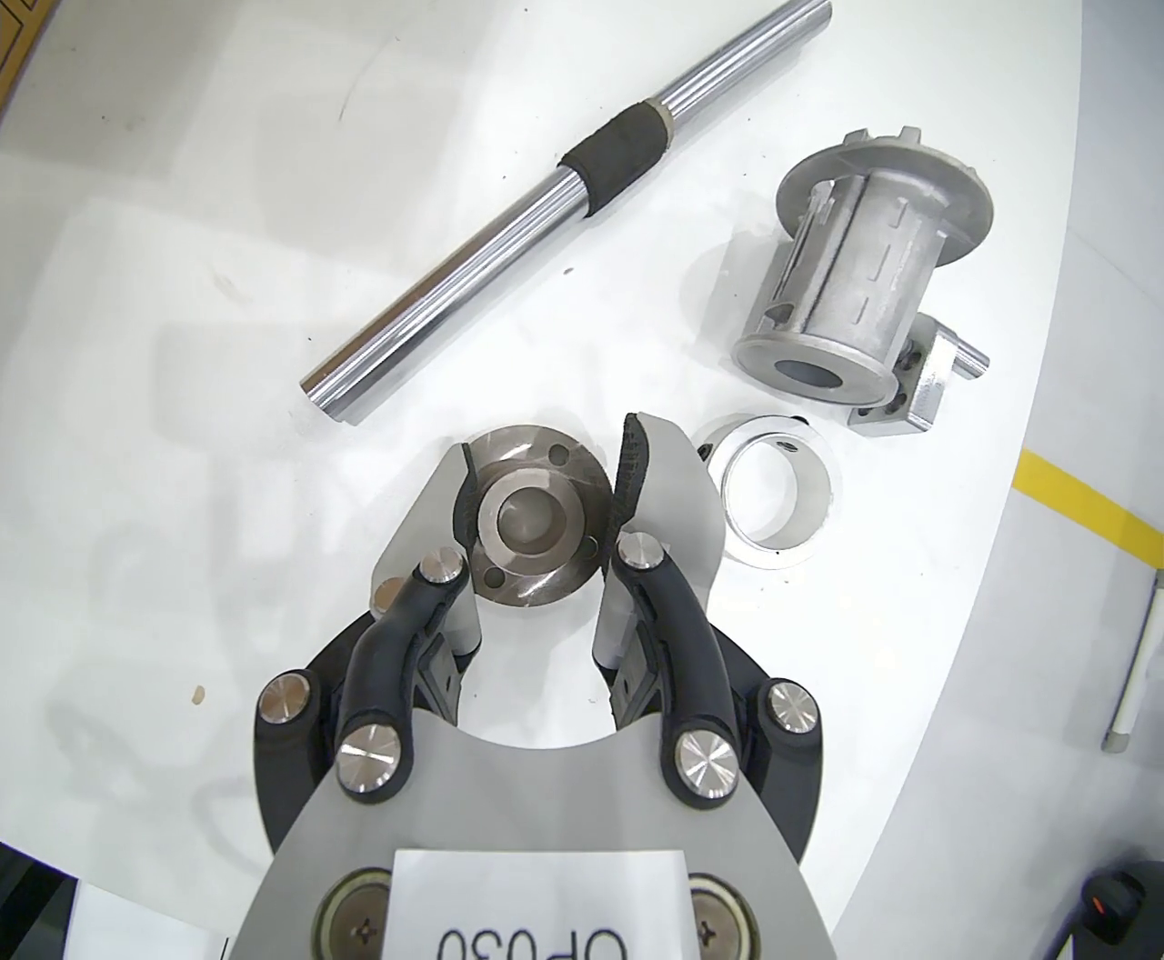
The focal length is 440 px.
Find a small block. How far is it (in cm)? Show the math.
Pixel: (920, 391)
Edge pixels: (888, 436), (957, 335)
Apparent size = sqrt((957 - 888)^2 + (436 - 335)^2) = 122 px
Physical size: about 3.9 cm
Depth = focal length * physical size / apparent size = 440 * 3.9 / 122 = 14.1 cm
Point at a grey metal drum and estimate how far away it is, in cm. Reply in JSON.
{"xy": [853, 290], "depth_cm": 10.8}
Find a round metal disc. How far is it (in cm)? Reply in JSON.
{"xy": [536, 515], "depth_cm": 10.6}
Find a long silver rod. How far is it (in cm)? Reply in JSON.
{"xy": [565, 208], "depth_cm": 12.8}
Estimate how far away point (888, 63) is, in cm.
15.7
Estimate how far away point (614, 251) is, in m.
0.14
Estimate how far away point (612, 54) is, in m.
0.14
